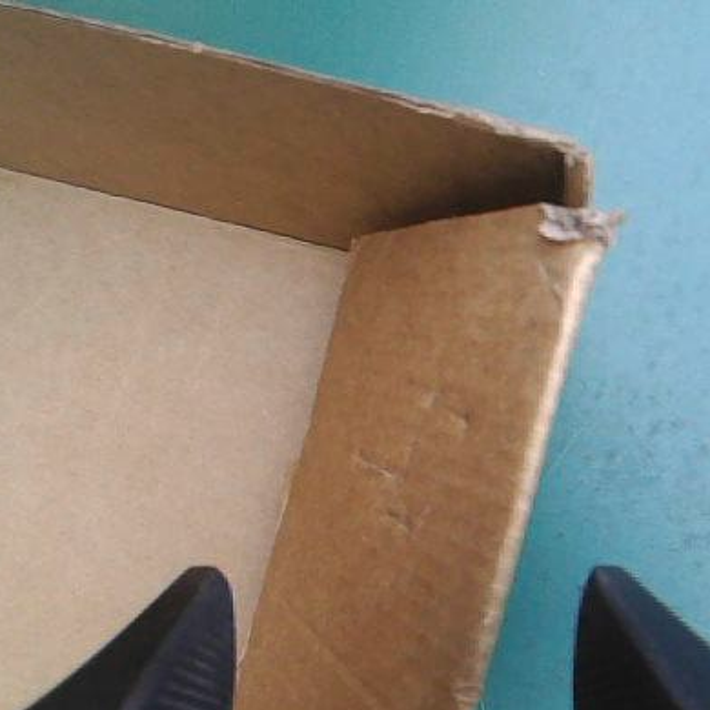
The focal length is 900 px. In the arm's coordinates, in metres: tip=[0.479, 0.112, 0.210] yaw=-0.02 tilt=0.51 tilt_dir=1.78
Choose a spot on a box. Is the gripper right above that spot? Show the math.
Box: pixel (162, 308)
Spot straight below the gripper: (419, 609)
Offset right in the image ≈ -0.084 m
Offset up in the image ≈ 0.074 m
Image right, in the arm's axes = (cos(yaw), sin(yaw)) = (cos(-0.02), sin(-0.02)) = (1.000, -0.020)
Image up, in the arm's axes = (-sin(yaw), cos(yaw)) = (0.020, 1.000)
Move = offset right × image right + offset up × image up = -0.084 × (1.000, -0.020) + 0.074 × (0.020, 1.000) = (-0.083, 0.076) m
New position = tip + move = (0.479, 0.112) + (-0.083, 0.076) = (0.396, 0.188) m
Length of the move = √((-0.083)² + 0.076²) = 0.113 m
Lined up (within 0.02 m)? 0.113 ≥ 0.02, so no
